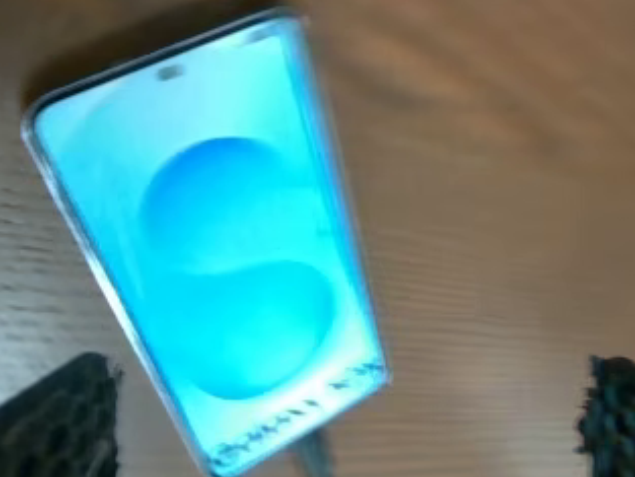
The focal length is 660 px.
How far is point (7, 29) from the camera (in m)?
0.145
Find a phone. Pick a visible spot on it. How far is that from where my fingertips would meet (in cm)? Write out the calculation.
Where the fingertips would meet: at (344, 395), depth ≈ 9.5 cm
Phone: at (179, 143), depth ≈ 16.7 cm
Ahead = object depth - fingertip depth = 16.7 - 9.5 = 7.2 cm
Right of the fingertips ≈ -4.2 cm
Down from the fingertips ≈ -3.8 cm
Distance = √(ahead² + right² + down²) = √(7.2² + (-4.2)² + (-3.8)²) = 9.2 cm
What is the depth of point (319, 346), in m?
0.217
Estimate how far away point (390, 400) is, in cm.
26.4
